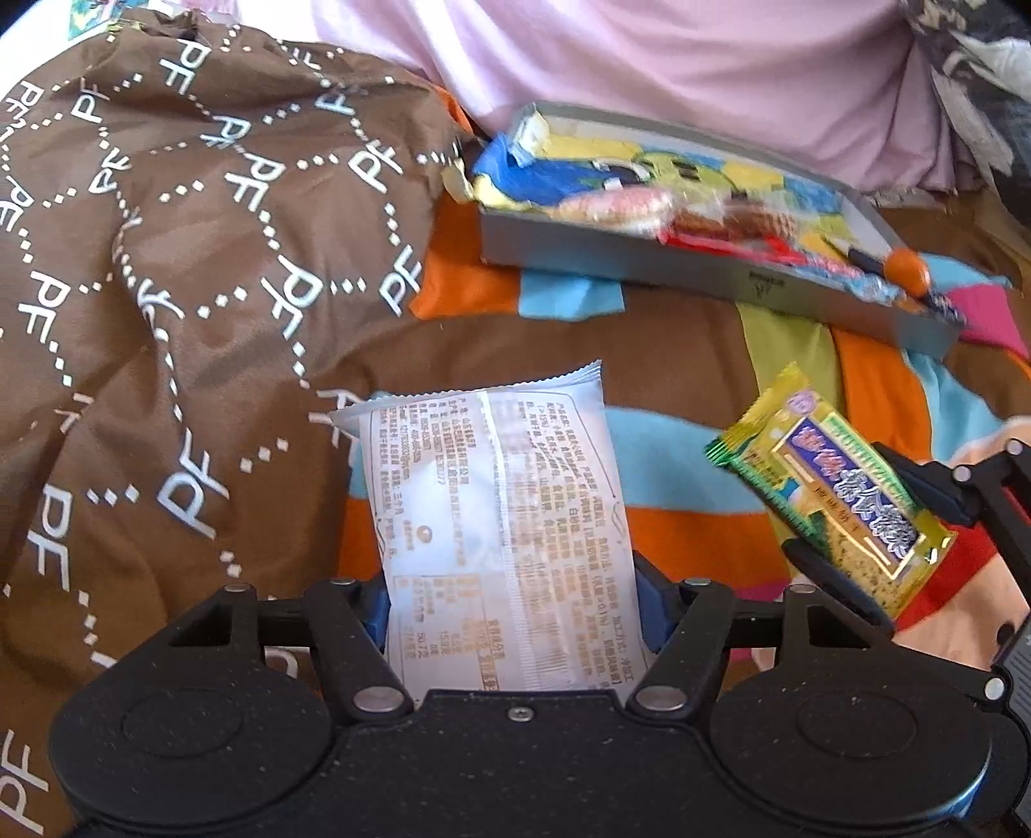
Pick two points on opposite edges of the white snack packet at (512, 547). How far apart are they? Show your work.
Real span ≈ 6.8 cm
Edge pixels: (384, 569), (627, 528)
Span in pixels = sqrt((627 - 384)^2 + (569 - 528)^2) = 246 px
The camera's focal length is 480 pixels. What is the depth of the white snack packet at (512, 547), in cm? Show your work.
Depth = focal length * real span / span in pixels = 480 * 6.8 / 246 = 13.3 cm
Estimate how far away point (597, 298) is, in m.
0.265
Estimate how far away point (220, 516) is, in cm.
14.6
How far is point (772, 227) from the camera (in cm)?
22.2
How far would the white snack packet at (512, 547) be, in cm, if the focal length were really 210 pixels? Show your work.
Depth = focal length * real span / span in pixels = 210 * 6.8 / 246 = 5.8 cm
